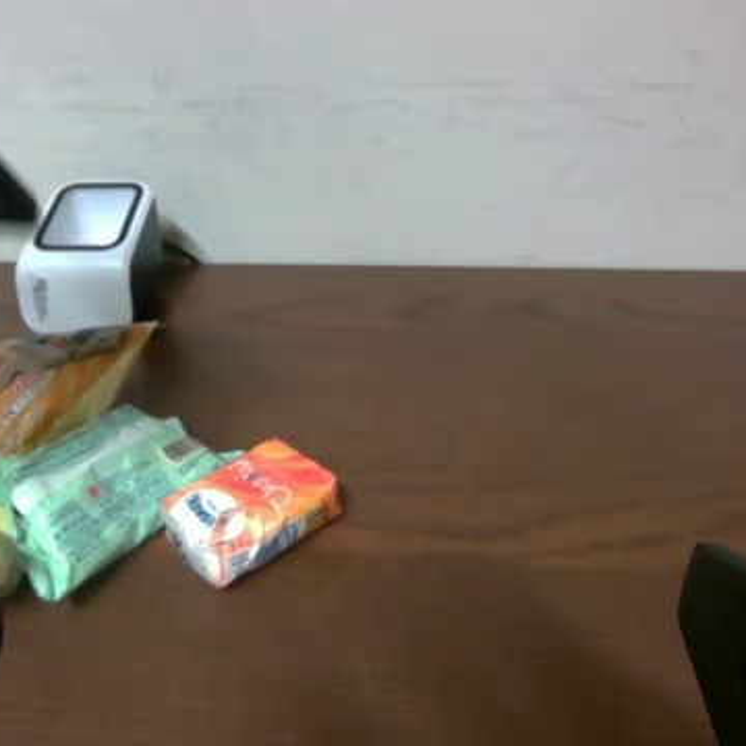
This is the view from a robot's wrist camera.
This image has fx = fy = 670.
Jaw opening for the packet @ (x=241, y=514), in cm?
Roughly 4.8 cm.

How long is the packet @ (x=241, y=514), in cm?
It measures roughly 7.6 cm.

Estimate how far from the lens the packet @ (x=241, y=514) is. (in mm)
Its depth is about 300 mm.

